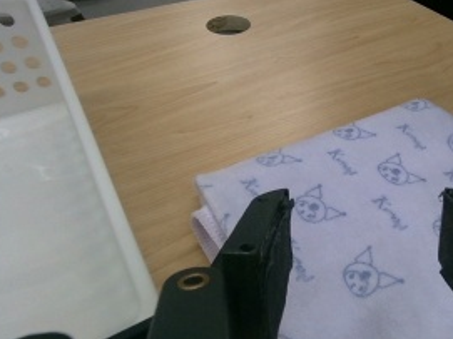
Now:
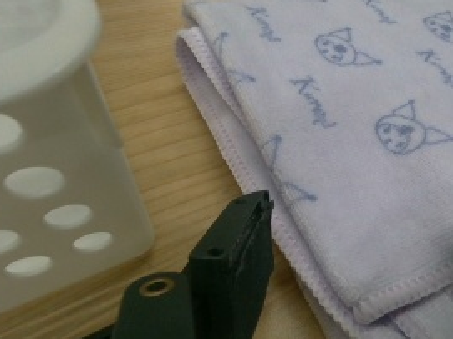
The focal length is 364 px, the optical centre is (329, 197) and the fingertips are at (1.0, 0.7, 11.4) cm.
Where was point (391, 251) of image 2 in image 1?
out of view
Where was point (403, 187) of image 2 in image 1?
[365, 326]
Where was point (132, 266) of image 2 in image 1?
out of view
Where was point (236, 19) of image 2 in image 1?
[235, 196]
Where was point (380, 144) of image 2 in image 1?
[347, 289]
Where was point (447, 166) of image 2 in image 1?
[394, 306]
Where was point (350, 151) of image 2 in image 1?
[325, 299]
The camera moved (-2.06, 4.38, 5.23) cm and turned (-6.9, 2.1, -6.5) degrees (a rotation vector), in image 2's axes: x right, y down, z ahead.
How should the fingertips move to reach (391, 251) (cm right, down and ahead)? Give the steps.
Same point in image 1: out of view, so can't triangulate
Depth by eye ≈ 11.0 cm
Right of the camera = (x - centre x) × depth / focal length = (391 - 329) × 11.0 / 364 = 1.9 cm
Down from the camera = (y - centre y) × depth / focal length = (251 - 197) × 11.0 / 364 = 1.6 cm
From the fingertips = (right, down, depth) - fingertips = (1.9, 1.6, 11.0) - (1.0, 0.7, 11.4) = (0.9, 0.9, -0.4) cm
Between the fingers? yes
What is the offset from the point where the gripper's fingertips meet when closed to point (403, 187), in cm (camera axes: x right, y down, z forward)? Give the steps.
Same point in image 1: (365, 326)
Lens distortion: small
With the camera's turn undone = (365, 326) rotated by (6.9, -2.1, 6.5) degrees = (339, 281)
Disparity in y = 281 - 187 = 94 px
Pixels from centre = 281 - 197 = 84 px
Depth = (focal length × move down - pixels from centre × move ahead) / disparity = (364 × 4.38 - 84 × 5.23) / 94 = (1594.32 - 439.32) / 94 = 1155 / 94 = 12.3 cm
Right of the camera = (x - centre x) × depth / focal length = (403 - 329) × 12.3 / 364 = 2.5 cm
Down from the camera = (y - centre y) × depth / focal length = (187 - 197) × 12.3 / 364 = -0.3 cm
From the fingertips = (right, down, depth) - fingertips = (2.5, -0.3, 12.3) - (1.0, 0.7, 11.4) = (1.5, -1.0, 0.9) cm
Between the fingers? maybe
